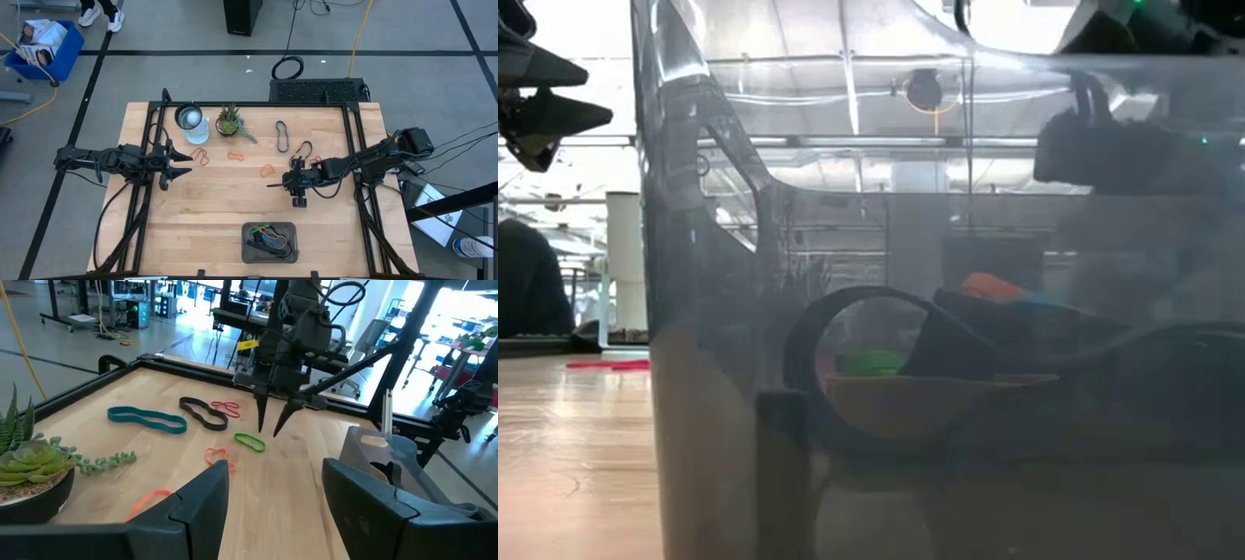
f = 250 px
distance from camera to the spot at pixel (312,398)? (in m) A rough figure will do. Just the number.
0.5
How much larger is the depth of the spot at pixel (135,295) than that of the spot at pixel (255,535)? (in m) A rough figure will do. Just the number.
4.4
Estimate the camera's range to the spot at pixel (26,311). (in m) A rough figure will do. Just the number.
4.2
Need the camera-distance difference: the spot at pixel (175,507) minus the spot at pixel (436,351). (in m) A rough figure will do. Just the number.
-4.4
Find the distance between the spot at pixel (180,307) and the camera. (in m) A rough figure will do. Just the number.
5.6
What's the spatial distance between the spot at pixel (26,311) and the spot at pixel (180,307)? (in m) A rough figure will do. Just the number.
2.7
